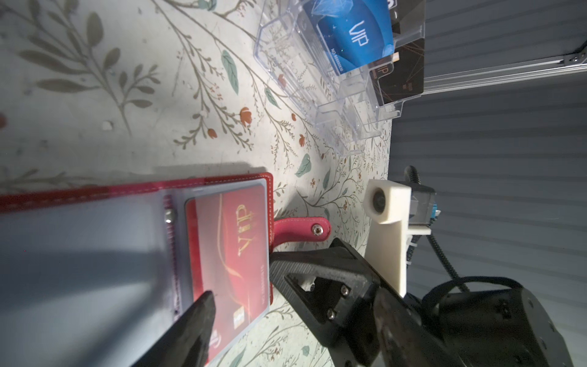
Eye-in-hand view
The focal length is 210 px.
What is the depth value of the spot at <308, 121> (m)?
about 0.216 metres
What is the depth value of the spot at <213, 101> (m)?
about 0.121 metres
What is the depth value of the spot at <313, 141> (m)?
about 0.231 metres
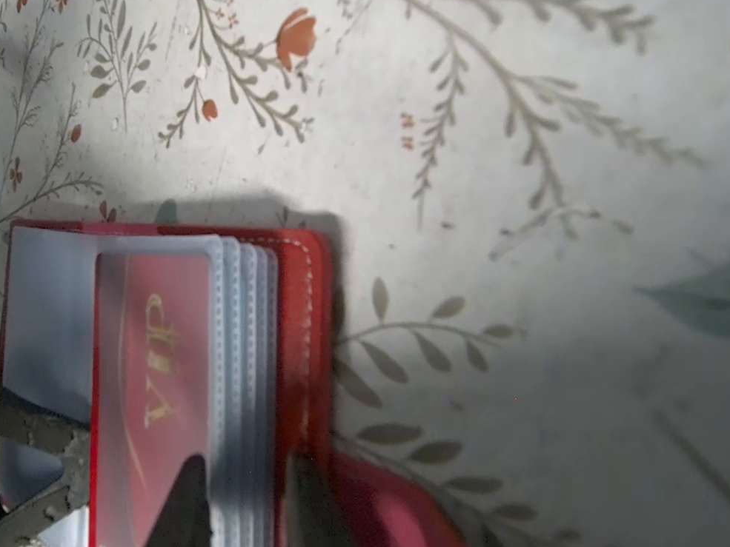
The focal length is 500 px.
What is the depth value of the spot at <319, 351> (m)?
about 0.095 metres
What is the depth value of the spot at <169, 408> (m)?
about 0.097 metres
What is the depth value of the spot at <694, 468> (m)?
about 0.075 metres
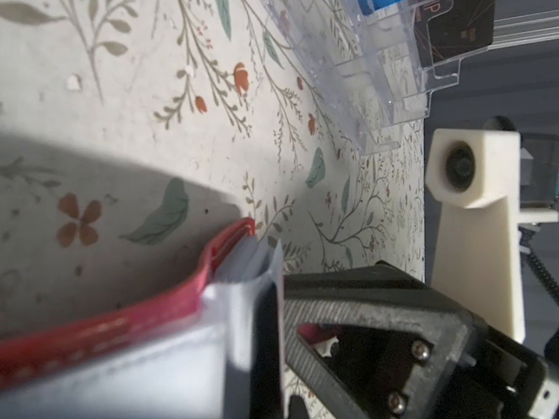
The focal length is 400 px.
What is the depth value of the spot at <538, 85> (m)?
about 0.729 metres
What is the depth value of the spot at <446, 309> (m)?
about 0.148 metres
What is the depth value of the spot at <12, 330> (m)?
about 0.080 metres
